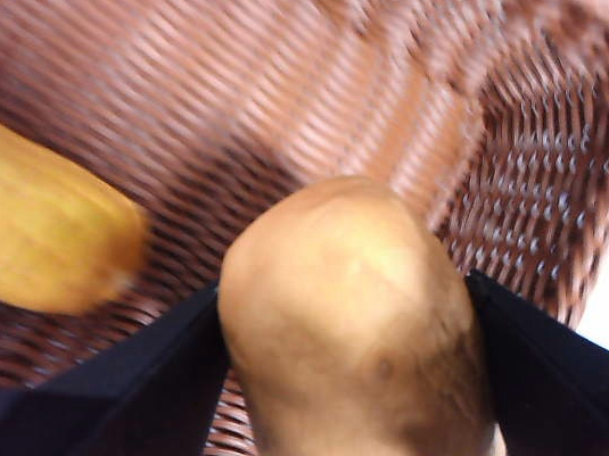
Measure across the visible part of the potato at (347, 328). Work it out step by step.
Actual size ~ 4.9 cm
Endpoints: (230, 352), (470, 304)
Size in pixels = sqrt((470 - 230)**2 + (352 - 304)**2) = 245 px
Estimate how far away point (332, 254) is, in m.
0.09
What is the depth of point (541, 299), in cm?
19.7
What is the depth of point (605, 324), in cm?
32.0
